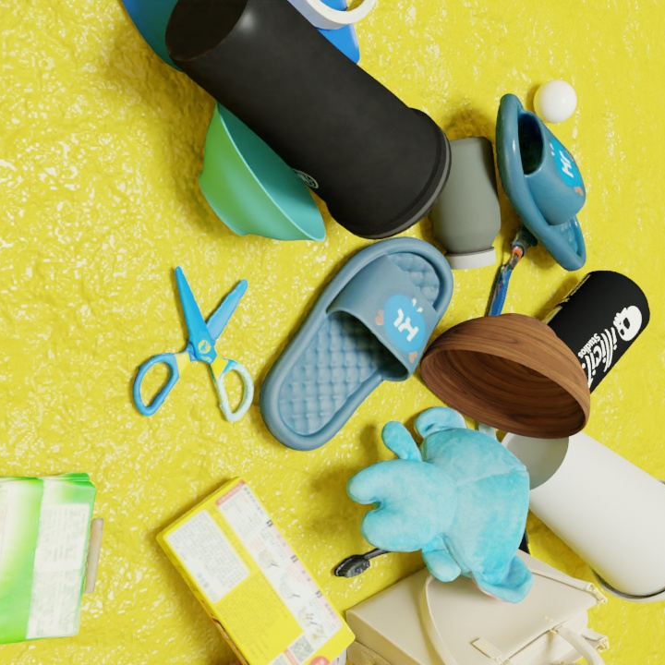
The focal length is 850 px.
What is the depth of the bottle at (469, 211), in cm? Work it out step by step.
Opposite edges: (454, 139), (472, 268)
True size ≈ 11.2 cm
Size in pixels = √((472 − 454)² + (268 − 139)²) = 130 px
Depth = focal length × true size ÷ size in pixels = 850 × 11.2 ÷ 130 = 73.2 cm
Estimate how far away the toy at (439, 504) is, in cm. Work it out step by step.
Opposite edges: (440, 406), (440, 581)
True size ≈ 14.6 cm
Size in pixels = 581 − 406 = 175 px
Depth = focal length × true size ÷ size in pixels = 850 × 14.6 ÷ 175 = 70.9 cm
